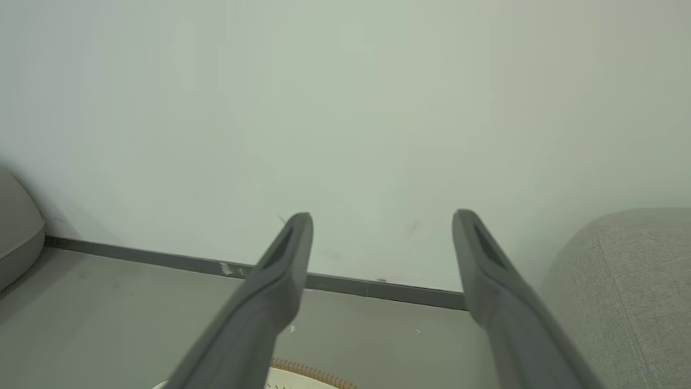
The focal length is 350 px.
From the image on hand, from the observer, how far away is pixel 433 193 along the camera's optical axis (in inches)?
22.04

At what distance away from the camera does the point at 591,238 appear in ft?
1.188

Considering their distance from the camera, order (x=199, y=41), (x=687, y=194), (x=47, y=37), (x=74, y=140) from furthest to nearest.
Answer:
(x=74, y=140) → (x=47, y=37) → (x=199, y=41) → (x=687, y=194)

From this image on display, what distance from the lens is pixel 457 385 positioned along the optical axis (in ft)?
1.826

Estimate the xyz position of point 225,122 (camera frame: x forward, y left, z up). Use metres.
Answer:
(0.627, 0.206, 0.123)

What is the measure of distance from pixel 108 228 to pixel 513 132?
970 mm

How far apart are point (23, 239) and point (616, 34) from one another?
1287 millimetres

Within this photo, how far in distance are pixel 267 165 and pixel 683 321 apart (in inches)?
22.89

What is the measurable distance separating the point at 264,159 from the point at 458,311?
1.550 ft

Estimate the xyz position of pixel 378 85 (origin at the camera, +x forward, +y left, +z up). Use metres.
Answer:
(0.500, -0.048, 0.152)

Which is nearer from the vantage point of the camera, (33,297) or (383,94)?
(383,94)

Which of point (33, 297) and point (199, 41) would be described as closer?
point (199, 41)

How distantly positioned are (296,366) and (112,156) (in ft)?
2.036

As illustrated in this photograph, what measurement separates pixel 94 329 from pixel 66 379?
0.118 meters

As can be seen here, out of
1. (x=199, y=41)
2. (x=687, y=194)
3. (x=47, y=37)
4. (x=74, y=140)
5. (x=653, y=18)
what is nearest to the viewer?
(x=653, y=18)

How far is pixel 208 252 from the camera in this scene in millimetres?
841

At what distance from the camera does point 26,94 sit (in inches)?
30.21

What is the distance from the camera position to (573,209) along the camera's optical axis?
49.4 centimetres

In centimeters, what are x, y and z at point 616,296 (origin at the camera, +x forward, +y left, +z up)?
(28.5, -23.4, -8.8)

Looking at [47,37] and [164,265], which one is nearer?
[47,37]

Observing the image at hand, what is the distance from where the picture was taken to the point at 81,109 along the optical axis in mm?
732

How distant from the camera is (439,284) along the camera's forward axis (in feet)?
2.165

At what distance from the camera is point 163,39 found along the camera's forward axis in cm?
58.0
